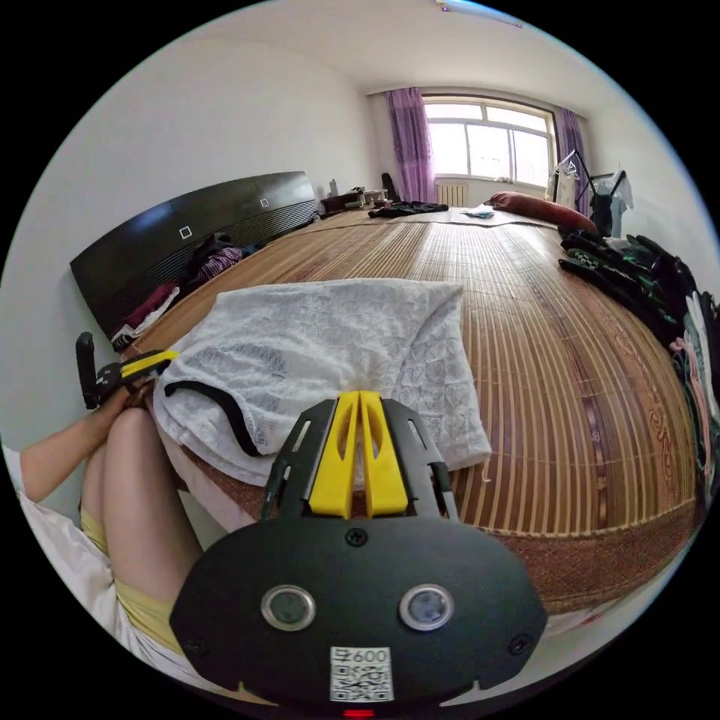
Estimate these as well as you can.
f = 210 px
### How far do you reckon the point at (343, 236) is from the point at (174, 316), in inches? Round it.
About 42 inches.

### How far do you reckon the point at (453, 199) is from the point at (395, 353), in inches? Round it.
About 253 inches.

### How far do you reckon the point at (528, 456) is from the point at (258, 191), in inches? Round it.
About 122 inches.

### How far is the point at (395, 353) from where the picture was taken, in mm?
About 336 millimeters.

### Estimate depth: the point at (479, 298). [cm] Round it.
About 44 centimeters.

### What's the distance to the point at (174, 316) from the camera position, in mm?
About 844 millimeters.

